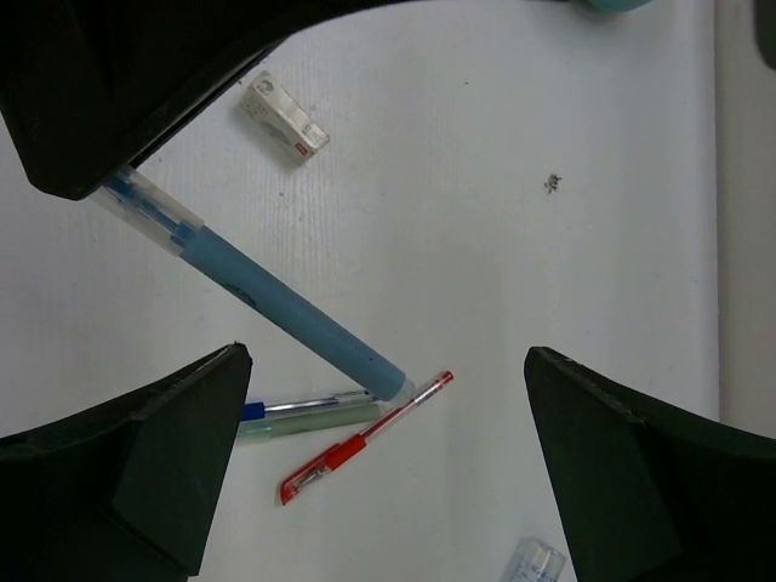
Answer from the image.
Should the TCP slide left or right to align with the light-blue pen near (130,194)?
left

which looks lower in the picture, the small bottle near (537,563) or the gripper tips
the small bottle near (537,563)

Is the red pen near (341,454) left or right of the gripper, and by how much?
2.9 centimeters to the left

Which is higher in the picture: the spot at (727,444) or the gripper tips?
the gripper tips

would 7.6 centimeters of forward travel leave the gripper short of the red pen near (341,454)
no

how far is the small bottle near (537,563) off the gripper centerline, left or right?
12.2 centimeters to the right

